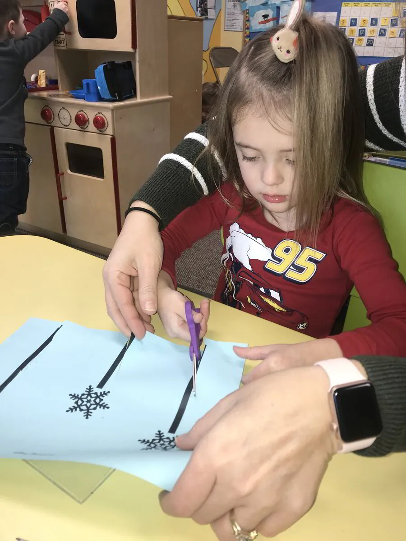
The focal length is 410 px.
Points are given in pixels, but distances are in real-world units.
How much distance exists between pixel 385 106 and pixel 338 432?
0.50 meters

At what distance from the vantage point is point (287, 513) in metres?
0.31

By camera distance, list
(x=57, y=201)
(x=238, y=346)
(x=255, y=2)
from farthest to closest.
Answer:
(x=255, y=2) → (x=57, y=201) → (x=238, y=346)

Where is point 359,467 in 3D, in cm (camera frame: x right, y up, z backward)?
(15, -19, -39)

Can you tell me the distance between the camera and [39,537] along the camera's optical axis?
33 centimetres

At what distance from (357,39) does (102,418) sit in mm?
2737

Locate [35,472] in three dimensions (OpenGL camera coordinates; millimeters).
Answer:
(-154, -185, -377)

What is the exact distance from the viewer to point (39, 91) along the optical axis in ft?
6.20

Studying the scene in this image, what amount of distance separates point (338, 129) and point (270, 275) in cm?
27

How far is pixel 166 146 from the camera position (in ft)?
6.46

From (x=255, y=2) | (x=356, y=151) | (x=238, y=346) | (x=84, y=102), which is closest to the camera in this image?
(x=238, y=346)

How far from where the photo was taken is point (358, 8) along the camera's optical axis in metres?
2.38

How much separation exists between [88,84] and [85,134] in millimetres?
197

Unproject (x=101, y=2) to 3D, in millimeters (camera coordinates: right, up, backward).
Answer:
(-401, 1058, -1622)

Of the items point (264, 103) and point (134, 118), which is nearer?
point (264, 103)

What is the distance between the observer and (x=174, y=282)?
2.24ft

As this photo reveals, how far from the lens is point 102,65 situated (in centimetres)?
159

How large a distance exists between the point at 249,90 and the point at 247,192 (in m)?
0.20

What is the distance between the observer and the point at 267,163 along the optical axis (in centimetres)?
59

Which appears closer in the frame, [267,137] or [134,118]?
[267,137]

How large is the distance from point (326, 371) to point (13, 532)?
0.92ft

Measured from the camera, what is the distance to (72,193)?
75.6 inches

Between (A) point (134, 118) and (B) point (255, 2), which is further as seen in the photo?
(B) point (255, 2)
